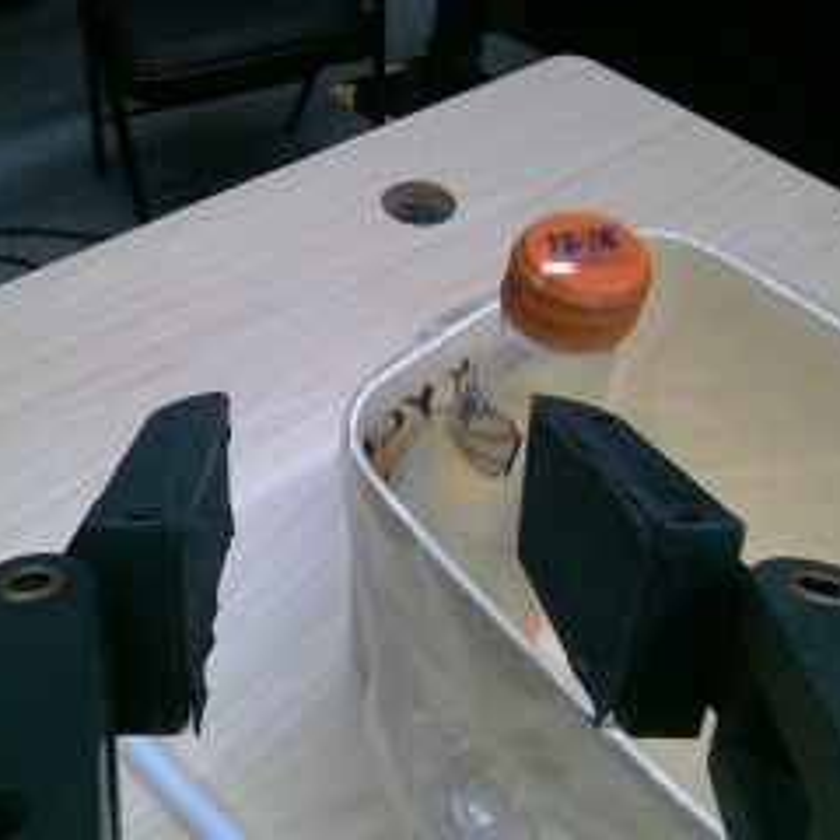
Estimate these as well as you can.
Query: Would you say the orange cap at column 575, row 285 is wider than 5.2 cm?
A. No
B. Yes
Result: A
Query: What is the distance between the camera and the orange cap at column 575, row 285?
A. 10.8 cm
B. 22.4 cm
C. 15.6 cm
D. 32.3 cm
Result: C
